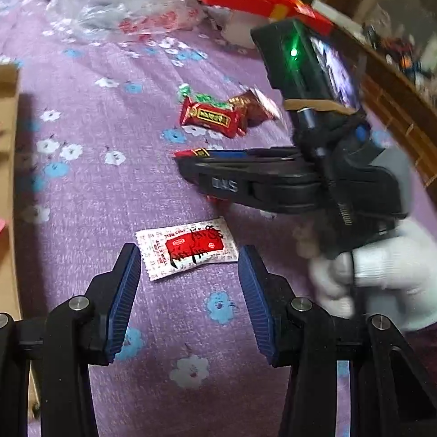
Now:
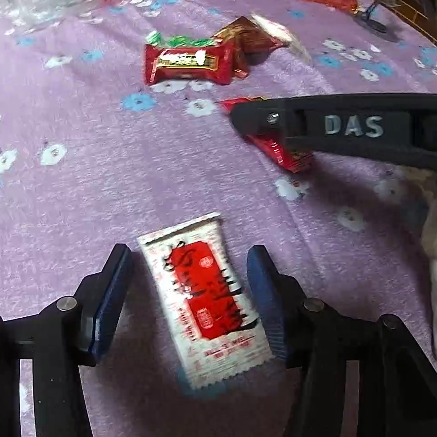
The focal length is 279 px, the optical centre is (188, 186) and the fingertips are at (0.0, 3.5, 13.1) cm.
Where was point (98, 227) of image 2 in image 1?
[155, 213]
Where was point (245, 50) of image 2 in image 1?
[247, 116]
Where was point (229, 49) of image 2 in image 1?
[239, 114]
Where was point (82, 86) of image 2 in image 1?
[130, 111]
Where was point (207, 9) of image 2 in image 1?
[222, 74]
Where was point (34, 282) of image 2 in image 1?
[108, 242]
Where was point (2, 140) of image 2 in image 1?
[66, 134]
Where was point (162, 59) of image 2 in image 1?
[194, 110]
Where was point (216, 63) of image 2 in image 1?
[229, 122]
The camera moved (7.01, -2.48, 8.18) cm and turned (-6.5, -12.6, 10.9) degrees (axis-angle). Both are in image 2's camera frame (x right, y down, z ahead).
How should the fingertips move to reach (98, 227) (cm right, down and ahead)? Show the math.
Match in image 1: (155, 213)
Lens distortion: small
With the camera's turn undone = (155, 213) rotated by (6.5, 12.6, -10.9) degrees = (219, 181)
Shift in x = 219 − 98 = 121 px
Pixels from centre = 219 − 188 = 31 px
Depth = (focal length × move right − pixels from centre × move ahead) ÷ shift = (279 × 7.01 − 31 × 8.18) ÷ 121 = (1955.79 − 253.58) ÷ 121 = 1702.21 ÷ 121 = 14.1 cm
Right of the camera ≈ -4.8 cm
Down from the camera ≈ 2.2 cm
From the fingertips = (right, down, depth) − fingertips = (-4.8, 2.2, 14.1) − (0.0, 3.5, 13.1) = (-4.8, -1.3, 1.0) cm
Between the fingers? maybe
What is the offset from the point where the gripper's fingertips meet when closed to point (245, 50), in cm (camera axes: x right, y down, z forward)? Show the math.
Match in image 1: (247, 116)
Lens distortion: large, but it has little effect on this depth
With the camera's turn undone = (247, 116) rotated by (6.5, 12.6, -10.9) degrees = (299, 57)
Shift in x = 299 − 245 = 54 px
Pixels from centre = 299 − 188 = 111 px
Depth = (focal length × move right − pixels from centre × move ahead) ÷ shift = (279 × 7.01 − 111 × 8.18) ÷ 54 = (1955.79 − 907.98) ÷ 54 = 1047.81 ÷ 54 = 19.4 cm
Right of the camera ≈ 4.4 cm
Down from the camera ≈ -10.6 cm
From the fingertips = (right, down, depth) − fingertips = (4.4, -10.6, 19.4) − (0.0, 3.5, 13.1) = (4.4, -14.1, 6.3) cm
Between the fingers? no
